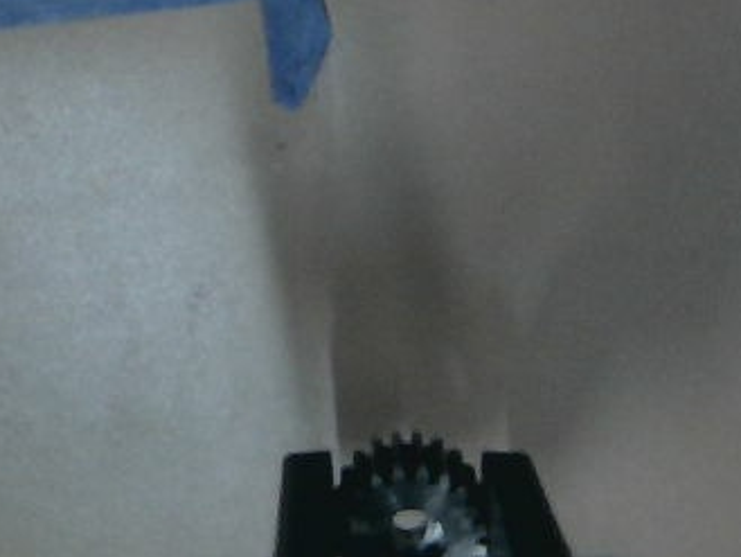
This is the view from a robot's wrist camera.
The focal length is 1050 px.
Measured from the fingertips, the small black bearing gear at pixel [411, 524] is 1.8cm away.
